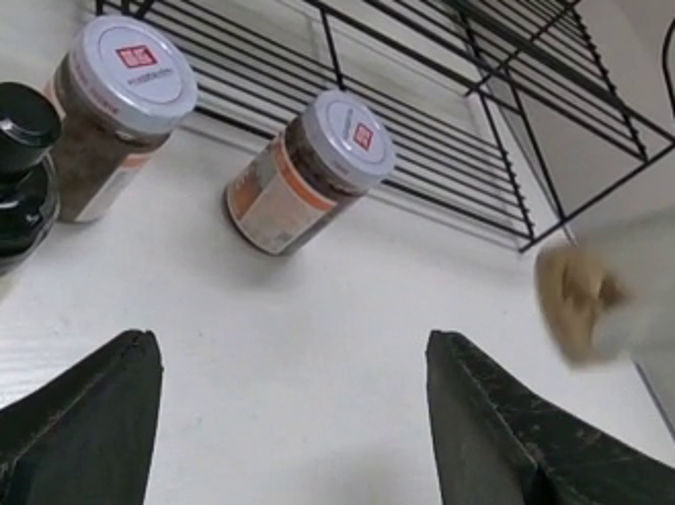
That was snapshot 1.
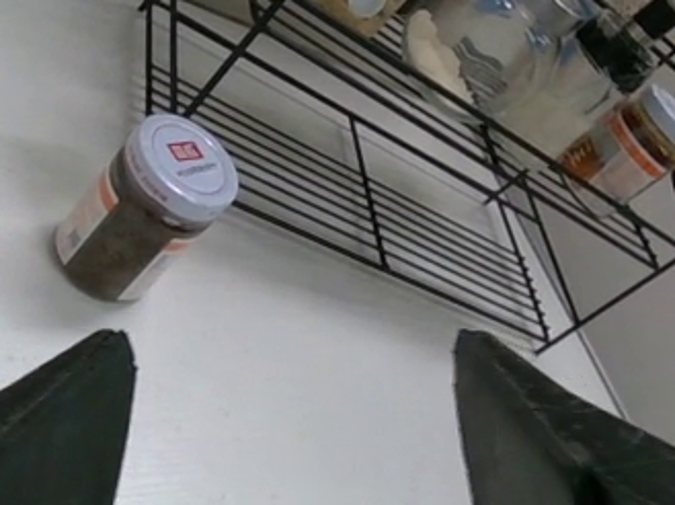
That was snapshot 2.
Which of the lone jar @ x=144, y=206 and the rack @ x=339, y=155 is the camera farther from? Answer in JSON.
{"value": "rack"}
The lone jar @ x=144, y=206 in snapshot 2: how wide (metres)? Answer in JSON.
{"value_m": 0.055}
